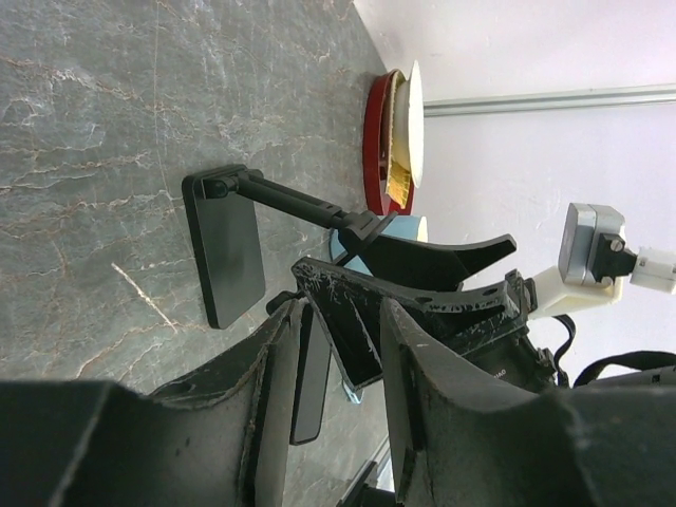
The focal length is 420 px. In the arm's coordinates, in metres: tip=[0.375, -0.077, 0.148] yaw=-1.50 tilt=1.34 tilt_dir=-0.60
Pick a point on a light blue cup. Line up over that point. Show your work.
Light blue cup: at (407, 226)
Spot straight below the gripper: (70, 292)
Gap right in the image: about 0.338 m
Gap up in the image: about 0.047 m
Image right, in the arm's axes = (cos(yaw), sin(yaw)) = (cos(-1.50), sin(-1.50)) = (0.071, -0.997)
Image up, in the arm's axes = (-sin(yaw), cos(yaw)) = (0.997, 0.071)
Move = gap right * image right + gap up * image up = 0.338 * (0.071, -0.997) + 0.047 * (0.997, 0.071) = (0.071, -0.334) m
Target = tip + move = (0.375, -0.077) + (0.071, -0.334) = (0.446, -0.411) m
Distance to move = sqrt(0.071^2 + (-0.334)^2) = 0.341 m
Already lined up (within 0.02 m)? 0.341 >= 0.02, so no
